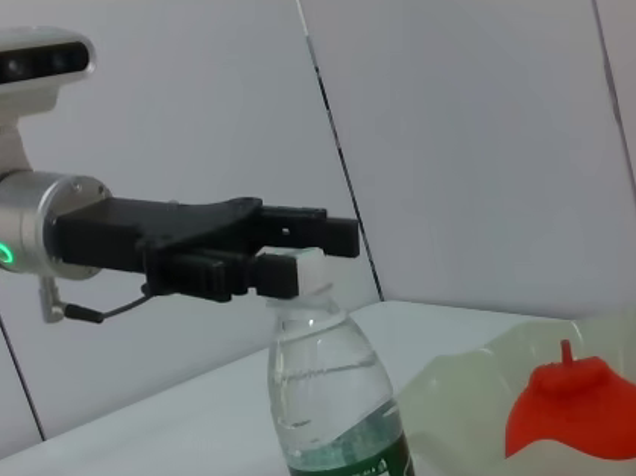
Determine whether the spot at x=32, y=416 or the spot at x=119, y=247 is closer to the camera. the spot at x=119, y=247
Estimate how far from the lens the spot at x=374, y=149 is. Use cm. 98 cm
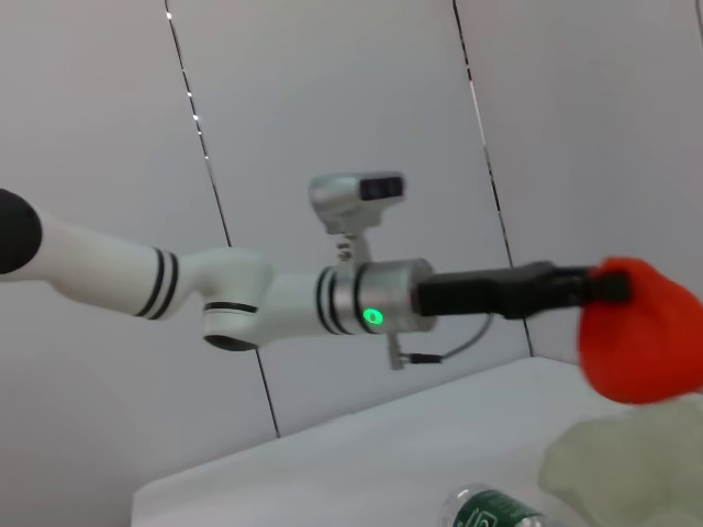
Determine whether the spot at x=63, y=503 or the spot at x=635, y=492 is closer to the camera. the spot at x=635, y=492
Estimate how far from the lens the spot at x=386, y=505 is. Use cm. 63 cm
